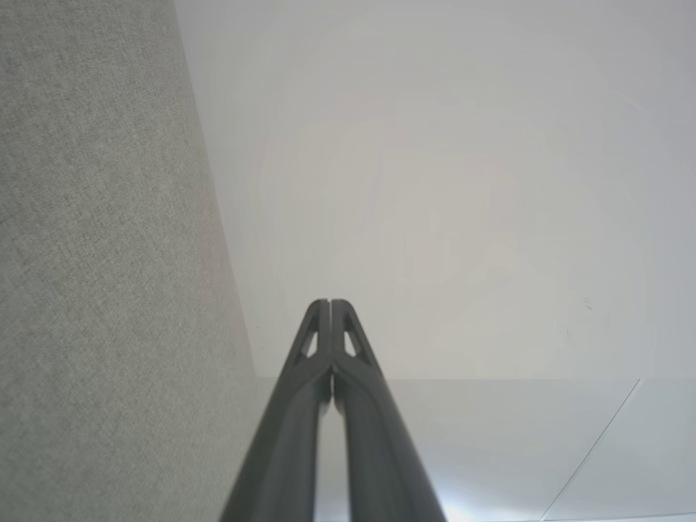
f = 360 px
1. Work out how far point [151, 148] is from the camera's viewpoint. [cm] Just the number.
23.1
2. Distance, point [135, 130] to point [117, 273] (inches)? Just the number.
3.6
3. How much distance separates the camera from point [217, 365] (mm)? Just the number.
351
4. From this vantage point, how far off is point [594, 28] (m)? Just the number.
0.412
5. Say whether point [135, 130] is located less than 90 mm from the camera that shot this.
no
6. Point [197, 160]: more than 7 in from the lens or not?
yes
